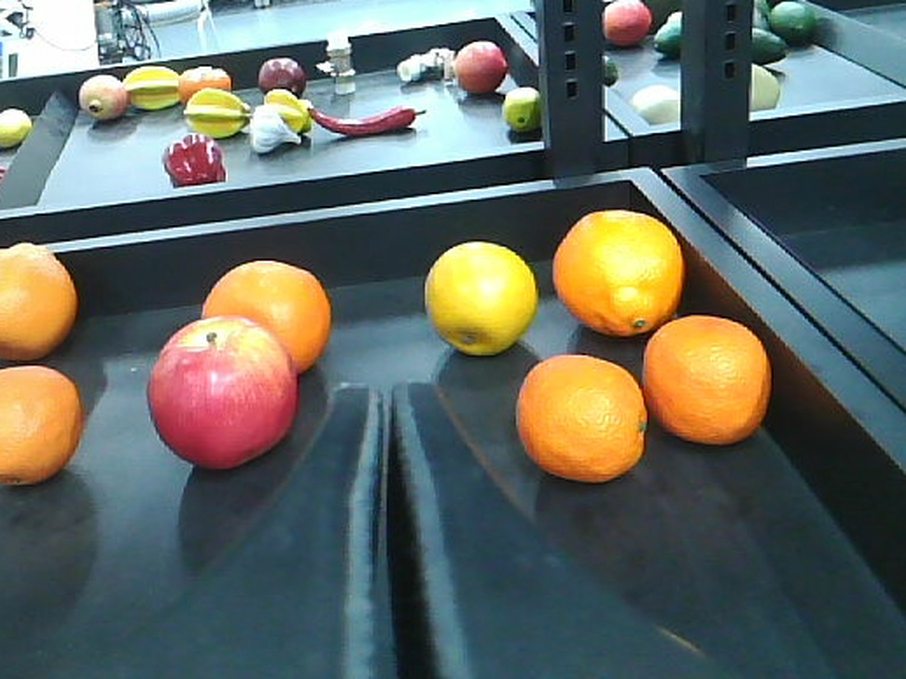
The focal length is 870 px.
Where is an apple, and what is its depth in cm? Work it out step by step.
Pixel: (221, 391)
Opposite edges: (154, 424), (290, 356)
Size in pixels = √((290 − 154)² + (424 − 356)²) = 152 px
Real size ≈ 9.3 cm
Distance = focal length × real size / size in pixels = 870 × 9.3 / 152 = 53.2 cm
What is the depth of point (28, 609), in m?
0.478
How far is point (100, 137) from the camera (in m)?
1.386
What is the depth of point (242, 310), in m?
0.623
